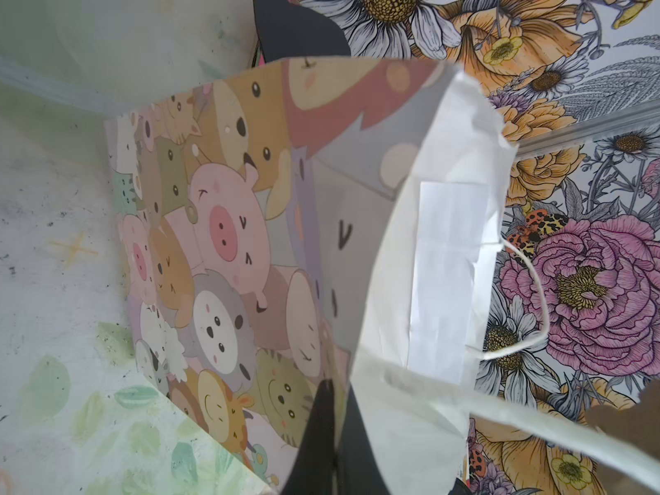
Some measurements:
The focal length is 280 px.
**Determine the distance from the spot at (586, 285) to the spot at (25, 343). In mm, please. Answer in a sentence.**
A straight line from the spot at (586, 285) to the spot at (25, 343) would be 974 mm long.

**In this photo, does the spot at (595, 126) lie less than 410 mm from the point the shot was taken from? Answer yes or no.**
No.

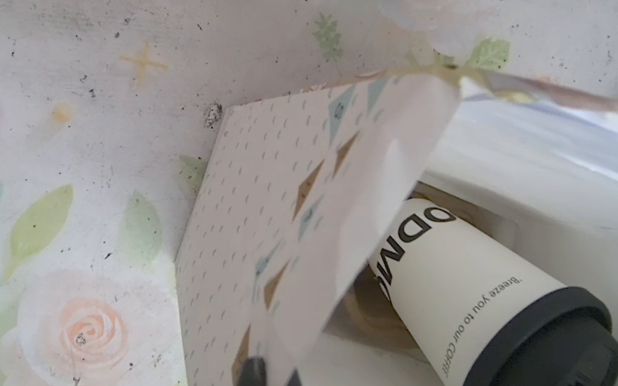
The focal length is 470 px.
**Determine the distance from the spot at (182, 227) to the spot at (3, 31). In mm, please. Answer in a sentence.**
A straight line from the spot at (182, 227) to the spot at (3, 31) would be 169 mm long.

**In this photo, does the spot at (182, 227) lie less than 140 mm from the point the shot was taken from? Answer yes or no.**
No.

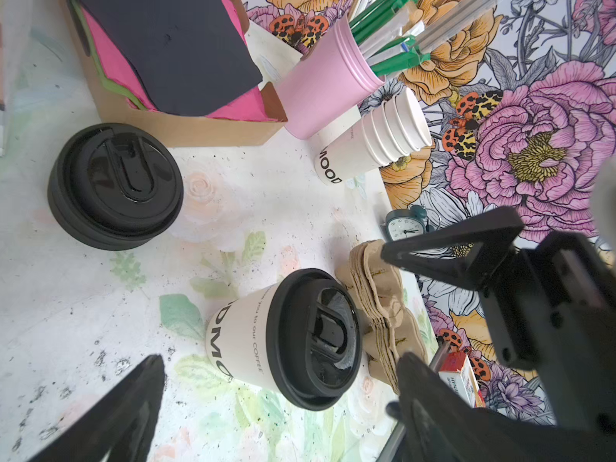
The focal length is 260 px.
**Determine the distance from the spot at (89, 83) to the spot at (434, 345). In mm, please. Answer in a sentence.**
A straight line from the spot at (89, 83) to the spot at (434, 345) would be 772 mm long.

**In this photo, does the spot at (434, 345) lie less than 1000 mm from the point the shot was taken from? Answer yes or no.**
Yes.

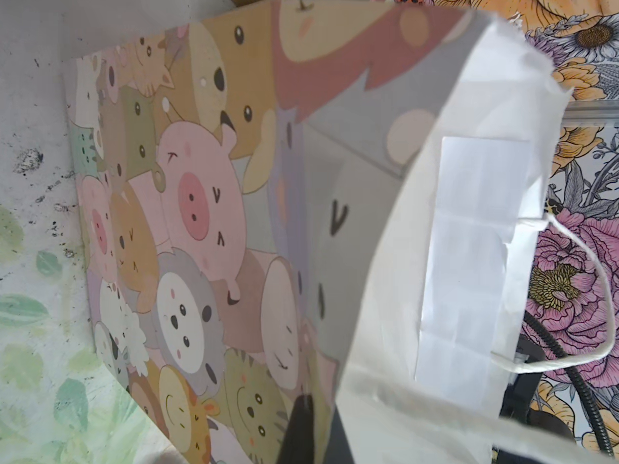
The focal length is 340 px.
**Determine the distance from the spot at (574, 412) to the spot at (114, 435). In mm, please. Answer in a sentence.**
A straight line from the spot at (574, 412) to the spot at (114, 435) would be 803 mm long.

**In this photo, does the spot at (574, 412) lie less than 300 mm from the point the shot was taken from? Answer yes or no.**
No.

